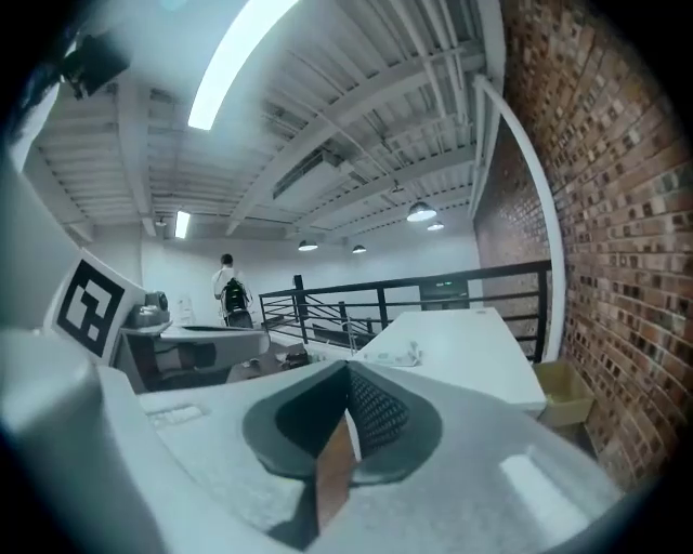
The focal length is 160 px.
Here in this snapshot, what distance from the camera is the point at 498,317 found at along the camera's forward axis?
0.64 m

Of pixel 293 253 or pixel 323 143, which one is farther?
pixel 293 253

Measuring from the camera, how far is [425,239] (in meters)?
5.97

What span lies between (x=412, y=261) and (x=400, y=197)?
285.5cm

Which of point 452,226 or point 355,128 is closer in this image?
point 355,128

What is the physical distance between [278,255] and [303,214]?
5.187ft

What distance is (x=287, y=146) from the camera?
1.79 meters

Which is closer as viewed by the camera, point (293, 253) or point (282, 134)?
point (282, 134)

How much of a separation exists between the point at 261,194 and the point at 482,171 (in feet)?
12.60

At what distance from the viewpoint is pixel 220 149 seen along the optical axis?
1.52m

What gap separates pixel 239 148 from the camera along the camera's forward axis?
1639 millimetres

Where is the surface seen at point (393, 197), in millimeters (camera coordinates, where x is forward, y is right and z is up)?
(4220, 1292, 2282)

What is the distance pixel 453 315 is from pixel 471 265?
589.4cm

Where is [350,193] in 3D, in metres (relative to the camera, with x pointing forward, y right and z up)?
(3.514, 0.066, 1.975)

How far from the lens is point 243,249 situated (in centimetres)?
417.0

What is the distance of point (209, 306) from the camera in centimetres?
337.0

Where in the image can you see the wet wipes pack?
(394, 355)

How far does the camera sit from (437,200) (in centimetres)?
420.6
